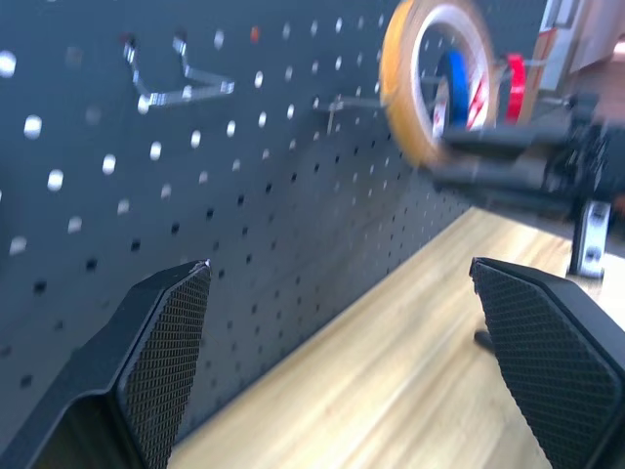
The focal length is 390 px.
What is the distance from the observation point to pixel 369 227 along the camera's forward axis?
0.407 meters

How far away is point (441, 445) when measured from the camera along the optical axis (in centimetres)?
29.2

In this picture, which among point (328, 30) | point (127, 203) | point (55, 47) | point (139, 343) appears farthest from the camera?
point (328, 30)

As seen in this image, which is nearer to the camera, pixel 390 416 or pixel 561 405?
pixel 561 405

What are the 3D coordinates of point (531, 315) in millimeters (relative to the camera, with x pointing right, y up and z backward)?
(45, -16, -78)

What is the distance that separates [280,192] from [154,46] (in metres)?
0.125

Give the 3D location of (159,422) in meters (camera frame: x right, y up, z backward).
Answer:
(-0.027, -0.034, -0.069)

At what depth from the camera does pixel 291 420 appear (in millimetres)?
305

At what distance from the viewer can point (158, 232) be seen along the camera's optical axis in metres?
0.214

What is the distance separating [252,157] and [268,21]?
7.8 centimetres

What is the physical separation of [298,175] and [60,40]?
0.162m

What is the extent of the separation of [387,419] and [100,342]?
0.293 m

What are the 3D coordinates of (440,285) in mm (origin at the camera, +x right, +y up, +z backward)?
(146, -56, -433)

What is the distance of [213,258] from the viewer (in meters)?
0.252

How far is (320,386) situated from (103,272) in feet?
0.682

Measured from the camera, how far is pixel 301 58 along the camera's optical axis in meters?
0.241

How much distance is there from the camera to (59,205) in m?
0.172

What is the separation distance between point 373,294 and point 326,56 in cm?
25.6

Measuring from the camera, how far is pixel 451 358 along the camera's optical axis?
35.8 cm

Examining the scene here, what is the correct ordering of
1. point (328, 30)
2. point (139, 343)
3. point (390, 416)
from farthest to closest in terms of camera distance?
point (390, 416), point (328, 30), point (139, 343)

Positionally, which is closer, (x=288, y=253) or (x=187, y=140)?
(x=187, y=140)

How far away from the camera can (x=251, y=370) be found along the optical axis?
34.4 cm

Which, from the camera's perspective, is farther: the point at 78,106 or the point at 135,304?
the point at 78,106
